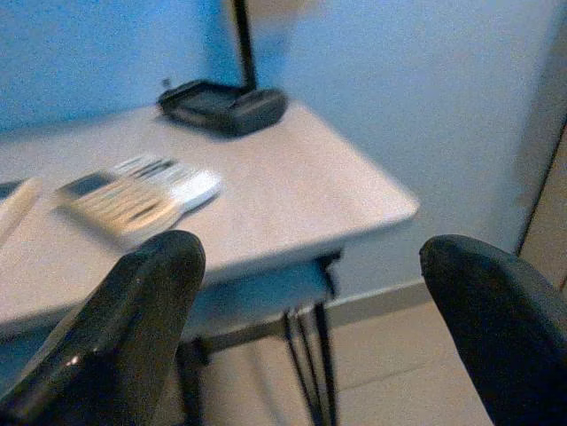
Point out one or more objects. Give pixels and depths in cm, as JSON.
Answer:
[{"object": "dark case", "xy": [226, 106], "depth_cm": 42.5}]

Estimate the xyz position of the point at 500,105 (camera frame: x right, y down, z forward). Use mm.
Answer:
(469, -236, 788)

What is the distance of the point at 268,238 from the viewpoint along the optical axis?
9.60 inches

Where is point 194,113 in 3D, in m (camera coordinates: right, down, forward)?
(-0.119, -0.126, 0.456)

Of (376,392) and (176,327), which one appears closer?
(176,327)

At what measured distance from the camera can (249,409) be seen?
79.7 cm

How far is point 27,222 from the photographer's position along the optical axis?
0.298m

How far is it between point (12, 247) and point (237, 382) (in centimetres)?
68.7

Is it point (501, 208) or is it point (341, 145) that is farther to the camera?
point (501, 208)

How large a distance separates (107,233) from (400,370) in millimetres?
832

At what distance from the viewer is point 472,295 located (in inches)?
3.07

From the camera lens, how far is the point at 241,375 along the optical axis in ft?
2.785

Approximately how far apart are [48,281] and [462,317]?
9.71 inches

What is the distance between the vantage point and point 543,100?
80.8 cm

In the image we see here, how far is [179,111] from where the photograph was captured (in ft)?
1.578

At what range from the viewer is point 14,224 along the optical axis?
0.292 m
